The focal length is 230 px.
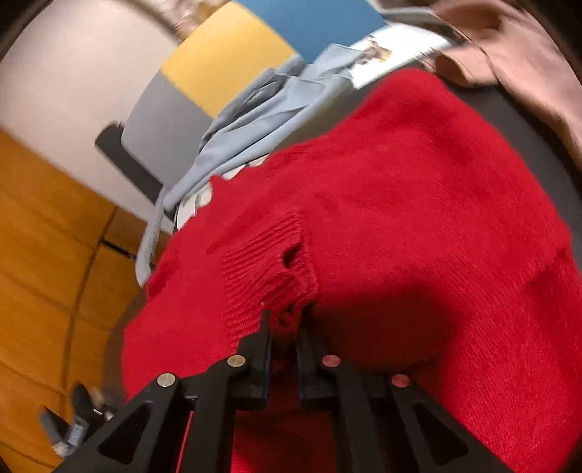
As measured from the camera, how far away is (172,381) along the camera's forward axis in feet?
0.193

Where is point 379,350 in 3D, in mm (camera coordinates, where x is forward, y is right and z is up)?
(87, 40, -49)

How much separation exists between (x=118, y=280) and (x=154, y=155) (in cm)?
64.6

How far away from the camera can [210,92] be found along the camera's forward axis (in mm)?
657

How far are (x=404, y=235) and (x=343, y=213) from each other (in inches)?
1.51

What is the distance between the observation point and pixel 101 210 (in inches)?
39.60

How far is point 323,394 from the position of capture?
6.1cm

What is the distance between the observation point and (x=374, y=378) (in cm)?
6.6

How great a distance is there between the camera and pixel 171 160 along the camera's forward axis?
2.676ft

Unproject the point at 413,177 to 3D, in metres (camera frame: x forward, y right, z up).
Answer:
(0.114, 0.069, 0.035)

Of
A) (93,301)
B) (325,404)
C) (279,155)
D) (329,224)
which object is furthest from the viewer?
(93,301)

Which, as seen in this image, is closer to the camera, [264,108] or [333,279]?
[333,279]

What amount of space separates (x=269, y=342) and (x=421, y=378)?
0.224ft

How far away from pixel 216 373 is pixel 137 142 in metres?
1.031

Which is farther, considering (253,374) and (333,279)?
(333,279)

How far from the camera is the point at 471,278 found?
7.1 centimetres

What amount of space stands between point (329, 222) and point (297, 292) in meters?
0.043

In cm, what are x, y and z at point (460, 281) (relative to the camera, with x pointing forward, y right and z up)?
(7.3, 6.9, -1.6)

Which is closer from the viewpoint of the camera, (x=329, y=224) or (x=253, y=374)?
(x=253, y=374)

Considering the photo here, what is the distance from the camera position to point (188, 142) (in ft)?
2.532

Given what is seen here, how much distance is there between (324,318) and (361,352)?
2.5 centimetres

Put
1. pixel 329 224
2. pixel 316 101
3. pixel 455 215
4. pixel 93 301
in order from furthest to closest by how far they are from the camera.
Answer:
pixel 93 301
pixel 316 101
pixel 329 224
pixel 455 215

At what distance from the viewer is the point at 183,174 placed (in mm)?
858
